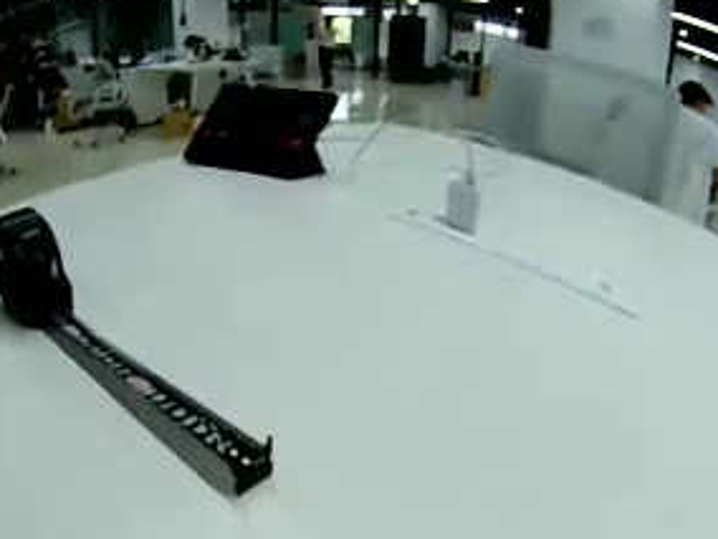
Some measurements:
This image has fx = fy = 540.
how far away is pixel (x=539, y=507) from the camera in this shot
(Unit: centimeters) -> about 23.6 cm
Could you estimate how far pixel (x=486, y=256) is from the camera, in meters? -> about 0.498 m
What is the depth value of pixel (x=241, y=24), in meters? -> about 5.383 m
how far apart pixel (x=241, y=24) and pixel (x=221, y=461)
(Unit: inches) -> about 235.7 in
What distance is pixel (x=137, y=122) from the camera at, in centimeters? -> about 425.1 cm
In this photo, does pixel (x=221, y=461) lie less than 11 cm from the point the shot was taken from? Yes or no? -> no
